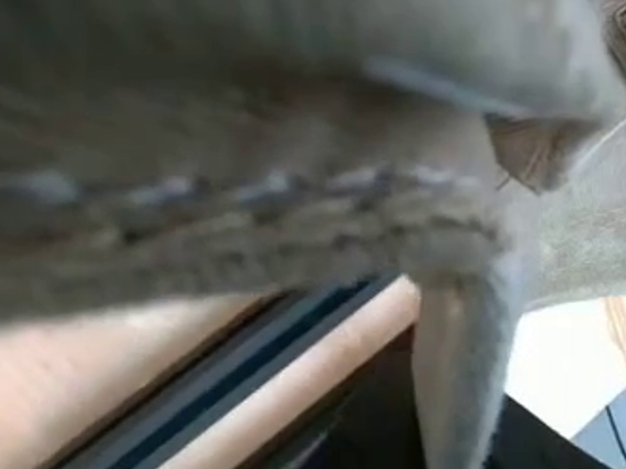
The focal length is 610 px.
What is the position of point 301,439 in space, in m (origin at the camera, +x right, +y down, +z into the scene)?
(-0.004, 0.081, 0.235)

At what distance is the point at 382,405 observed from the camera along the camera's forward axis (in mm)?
81

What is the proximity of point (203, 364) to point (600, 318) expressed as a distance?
7.78 inches

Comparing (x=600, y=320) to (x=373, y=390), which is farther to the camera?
(x=600, y=320)

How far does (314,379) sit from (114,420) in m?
0.074

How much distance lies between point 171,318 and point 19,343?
48mm

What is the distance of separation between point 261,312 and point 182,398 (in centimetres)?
4.1

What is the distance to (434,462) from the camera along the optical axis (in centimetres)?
6.9

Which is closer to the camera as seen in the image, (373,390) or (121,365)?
(373,390)

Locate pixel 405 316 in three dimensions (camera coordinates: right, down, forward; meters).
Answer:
(0.038, 0.033, 0.243)

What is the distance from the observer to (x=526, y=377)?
0.921 ft

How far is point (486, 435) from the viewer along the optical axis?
0.223 feet

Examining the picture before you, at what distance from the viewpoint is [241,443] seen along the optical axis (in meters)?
0.226

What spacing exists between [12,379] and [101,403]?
0.097 feet

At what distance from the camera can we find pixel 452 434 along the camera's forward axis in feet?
0.223

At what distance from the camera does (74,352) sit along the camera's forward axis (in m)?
0.208

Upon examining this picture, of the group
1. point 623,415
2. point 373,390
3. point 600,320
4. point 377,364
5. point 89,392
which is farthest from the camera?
point 623,415

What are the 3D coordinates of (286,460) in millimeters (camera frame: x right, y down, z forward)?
(-10, 89, 234)

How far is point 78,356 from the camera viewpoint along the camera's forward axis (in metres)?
0.209

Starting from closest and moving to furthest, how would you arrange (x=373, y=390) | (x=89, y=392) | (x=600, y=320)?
(x=373, y=390)
(x=89, y=392)
(x=600, y=320)

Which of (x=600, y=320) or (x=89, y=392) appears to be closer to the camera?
(x=89, y=392)

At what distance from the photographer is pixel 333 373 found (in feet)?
0.773

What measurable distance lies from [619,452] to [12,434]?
77.82 inches
